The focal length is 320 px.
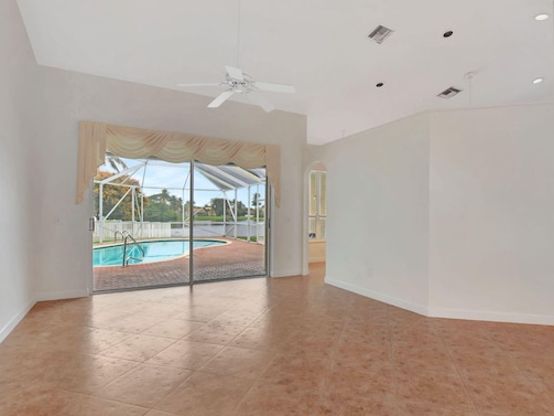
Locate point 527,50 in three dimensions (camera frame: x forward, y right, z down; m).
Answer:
(4.51, 3.75, -2.36)

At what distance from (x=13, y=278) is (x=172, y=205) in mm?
2692

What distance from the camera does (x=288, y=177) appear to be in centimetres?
619

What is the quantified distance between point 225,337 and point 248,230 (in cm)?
569

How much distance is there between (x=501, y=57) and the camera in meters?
4.71

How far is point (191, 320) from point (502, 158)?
400 cm

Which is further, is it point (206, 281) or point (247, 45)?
point (206, 281)

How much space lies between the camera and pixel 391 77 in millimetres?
5166

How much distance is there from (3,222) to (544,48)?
7192mm

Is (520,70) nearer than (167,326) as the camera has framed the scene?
No

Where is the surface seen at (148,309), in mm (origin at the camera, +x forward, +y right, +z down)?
(4203, -1632, 1302)

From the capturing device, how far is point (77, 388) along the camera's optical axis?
230 centimetres

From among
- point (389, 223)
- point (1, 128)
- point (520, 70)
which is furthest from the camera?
point (520, 70)

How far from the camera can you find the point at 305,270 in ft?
20.6

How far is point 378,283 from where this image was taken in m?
4.42

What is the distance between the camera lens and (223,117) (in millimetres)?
5701

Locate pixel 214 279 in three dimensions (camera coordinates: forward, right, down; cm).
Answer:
(582, -111, 130)

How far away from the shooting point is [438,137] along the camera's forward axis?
12.0 ft

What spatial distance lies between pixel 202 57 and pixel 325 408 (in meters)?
4.43

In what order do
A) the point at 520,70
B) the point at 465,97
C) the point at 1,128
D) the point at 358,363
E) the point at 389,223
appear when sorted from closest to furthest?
the point at 358,363 < the point at 1,128 < the point at 389,223 < the point at 520,70 < the point at 465,97

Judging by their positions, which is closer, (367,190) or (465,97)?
(367,190)

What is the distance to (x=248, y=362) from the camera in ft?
8.57

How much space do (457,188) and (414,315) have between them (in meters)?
1.60
